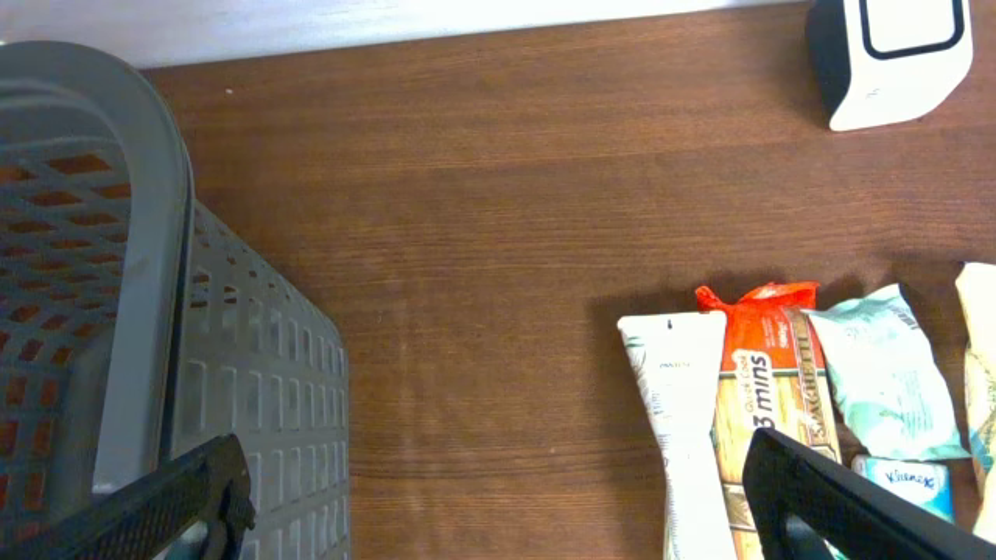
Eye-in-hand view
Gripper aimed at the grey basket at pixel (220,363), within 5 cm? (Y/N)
N

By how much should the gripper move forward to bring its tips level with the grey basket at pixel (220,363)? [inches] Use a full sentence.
The gripper's remaining advance to be level with the grey basket at pixel (220,363) is 4.0 in.

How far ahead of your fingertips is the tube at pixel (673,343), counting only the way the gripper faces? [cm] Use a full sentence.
For the fingertips to be even with the tube at pixel (673,343), the arm must advance 24.5 cm.

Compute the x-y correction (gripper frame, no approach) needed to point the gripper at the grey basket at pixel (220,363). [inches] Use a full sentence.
To center the grey basket at pixel (220,363) on the tool axis, the gripper moves 4.6 in left and 2.0 in down.

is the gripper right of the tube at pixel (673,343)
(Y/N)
N

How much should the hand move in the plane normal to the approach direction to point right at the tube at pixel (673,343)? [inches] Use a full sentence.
To line the gripper up with the tube at pixel (673,343) in its own frame, it should move 5.0 in right and 5.2 in down.

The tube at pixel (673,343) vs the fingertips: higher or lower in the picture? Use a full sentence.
In the picture, the tube at pixel (673,343) appears higher than the fingertips.

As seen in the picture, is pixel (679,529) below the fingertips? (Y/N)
Y.

